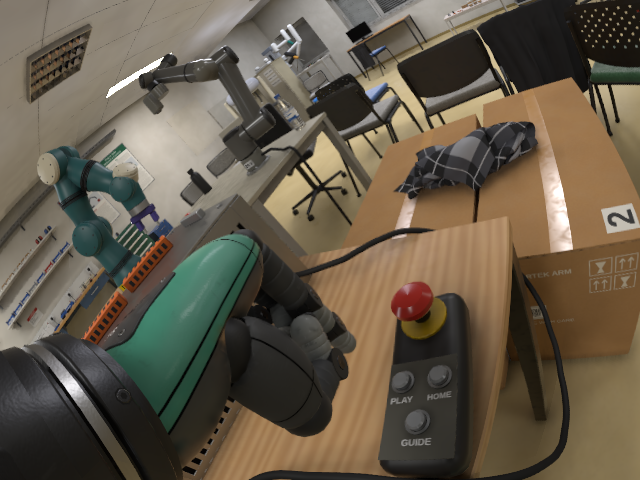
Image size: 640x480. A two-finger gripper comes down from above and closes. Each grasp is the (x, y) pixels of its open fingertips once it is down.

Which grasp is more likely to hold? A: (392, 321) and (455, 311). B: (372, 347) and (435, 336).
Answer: A

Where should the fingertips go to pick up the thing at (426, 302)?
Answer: [[396, 337], [450, 296]]

